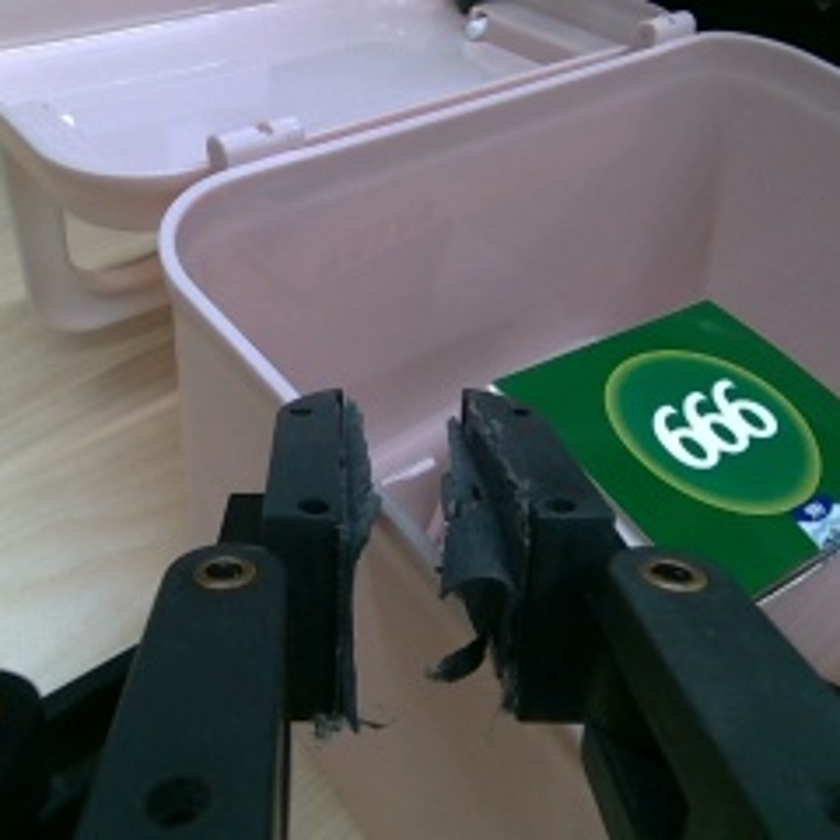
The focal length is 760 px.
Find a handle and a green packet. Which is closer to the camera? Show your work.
Handle: pixel (85, 299), depth: about 25.7 cm
Green packet: pixel (743, 467), depth: about 18.1 cm
Depths: 18.1 < 25.7
Closer to the camera: green packet
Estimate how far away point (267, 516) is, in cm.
7.7
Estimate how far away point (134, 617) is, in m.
0.22
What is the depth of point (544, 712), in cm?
8.0
